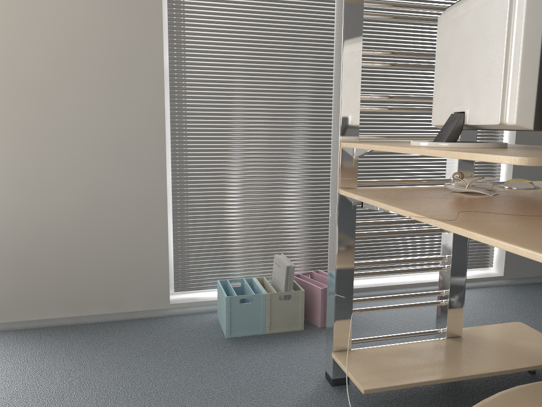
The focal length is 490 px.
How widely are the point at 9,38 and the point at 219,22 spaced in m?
0.93

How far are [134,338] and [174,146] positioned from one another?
0.92 meters

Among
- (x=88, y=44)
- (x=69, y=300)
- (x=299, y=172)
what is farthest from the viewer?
(x=299, y=172)

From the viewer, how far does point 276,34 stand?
2.45 m

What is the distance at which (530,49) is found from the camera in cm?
103

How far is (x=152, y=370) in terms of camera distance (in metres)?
1.88

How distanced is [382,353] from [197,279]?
113 cm

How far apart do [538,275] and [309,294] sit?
164cm

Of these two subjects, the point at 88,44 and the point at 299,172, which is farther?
the point at 299,172

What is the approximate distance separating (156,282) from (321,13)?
160cm

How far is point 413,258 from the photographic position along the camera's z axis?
5.96 ft

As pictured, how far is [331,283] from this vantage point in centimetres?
174

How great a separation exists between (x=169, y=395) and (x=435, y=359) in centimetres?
94

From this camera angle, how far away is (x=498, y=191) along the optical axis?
161 cm

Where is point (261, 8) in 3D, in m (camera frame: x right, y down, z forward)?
(-0.05, -0.97, 2.41)

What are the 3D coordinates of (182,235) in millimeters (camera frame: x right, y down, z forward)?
(-453, 162, 2483)

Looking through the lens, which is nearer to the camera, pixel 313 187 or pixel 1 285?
pixel 1 285

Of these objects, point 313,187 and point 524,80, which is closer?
point 524,80

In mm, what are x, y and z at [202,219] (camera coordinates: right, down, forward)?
(-354, 84, 2495)

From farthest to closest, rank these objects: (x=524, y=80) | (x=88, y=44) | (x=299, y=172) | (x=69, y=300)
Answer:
(x=299, y=172)
(x=69, y=300)
(x=88, y=44)
(x=524, y=80)

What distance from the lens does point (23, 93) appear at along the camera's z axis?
2132 millimetres

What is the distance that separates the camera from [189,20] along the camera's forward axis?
2.33m

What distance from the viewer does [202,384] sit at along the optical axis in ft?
5.85
